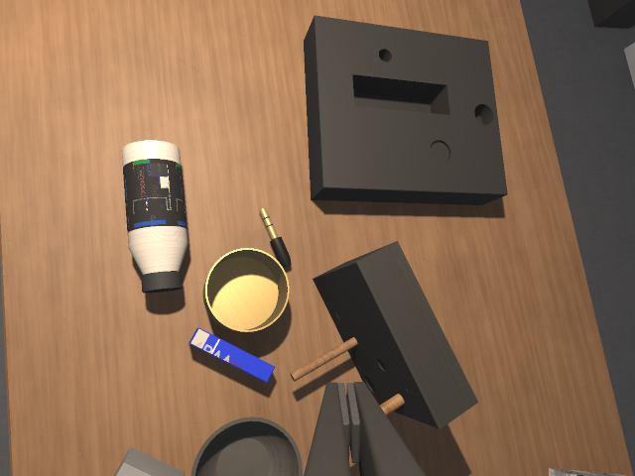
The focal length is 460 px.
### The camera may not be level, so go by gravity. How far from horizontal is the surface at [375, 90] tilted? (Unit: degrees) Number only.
88

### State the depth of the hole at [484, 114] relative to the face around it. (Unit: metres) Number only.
0.018

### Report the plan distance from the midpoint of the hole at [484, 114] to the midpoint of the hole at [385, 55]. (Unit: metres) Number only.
0.115

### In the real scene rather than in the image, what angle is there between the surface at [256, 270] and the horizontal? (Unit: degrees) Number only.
0

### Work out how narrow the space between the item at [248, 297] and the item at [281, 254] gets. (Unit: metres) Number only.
0.009

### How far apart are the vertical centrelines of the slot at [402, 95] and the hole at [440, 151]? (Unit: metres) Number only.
0.064

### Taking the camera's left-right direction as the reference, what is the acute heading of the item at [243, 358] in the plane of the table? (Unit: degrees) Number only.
27

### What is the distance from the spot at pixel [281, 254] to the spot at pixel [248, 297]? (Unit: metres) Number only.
0.046

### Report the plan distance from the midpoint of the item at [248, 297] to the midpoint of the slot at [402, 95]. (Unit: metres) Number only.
0.233

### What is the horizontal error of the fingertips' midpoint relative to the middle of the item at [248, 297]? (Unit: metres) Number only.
0.053

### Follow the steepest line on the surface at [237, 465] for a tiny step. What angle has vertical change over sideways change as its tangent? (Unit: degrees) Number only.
0

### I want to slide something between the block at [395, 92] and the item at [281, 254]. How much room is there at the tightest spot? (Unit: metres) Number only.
0.044

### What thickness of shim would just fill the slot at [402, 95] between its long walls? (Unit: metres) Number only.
0.031

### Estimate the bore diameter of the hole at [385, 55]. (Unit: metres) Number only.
0.014

